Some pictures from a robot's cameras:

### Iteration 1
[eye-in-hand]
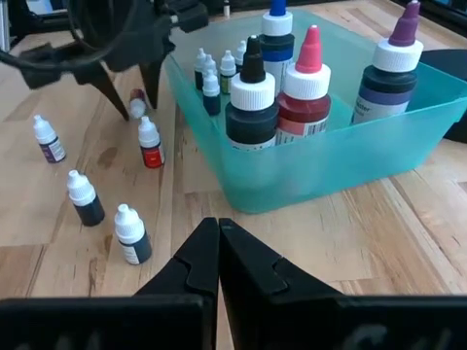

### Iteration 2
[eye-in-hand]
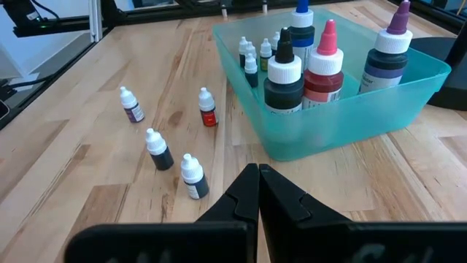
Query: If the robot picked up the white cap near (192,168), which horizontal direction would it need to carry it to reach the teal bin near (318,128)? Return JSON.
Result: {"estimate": "right"}
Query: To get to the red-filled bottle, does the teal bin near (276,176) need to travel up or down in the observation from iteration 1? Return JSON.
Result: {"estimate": "up"}
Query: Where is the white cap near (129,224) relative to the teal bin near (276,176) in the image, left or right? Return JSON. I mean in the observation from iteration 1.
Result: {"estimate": "left"}
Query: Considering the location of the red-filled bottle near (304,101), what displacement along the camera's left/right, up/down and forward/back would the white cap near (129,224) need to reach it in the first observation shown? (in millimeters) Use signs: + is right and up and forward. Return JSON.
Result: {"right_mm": 108, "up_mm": 76, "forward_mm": -1}
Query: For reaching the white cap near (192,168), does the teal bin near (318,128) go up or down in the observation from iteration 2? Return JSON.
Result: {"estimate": "down"}
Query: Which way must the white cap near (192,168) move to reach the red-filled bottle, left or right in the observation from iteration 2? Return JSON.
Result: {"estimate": "right"}
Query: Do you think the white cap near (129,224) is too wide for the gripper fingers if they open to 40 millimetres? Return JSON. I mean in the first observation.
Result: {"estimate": false}
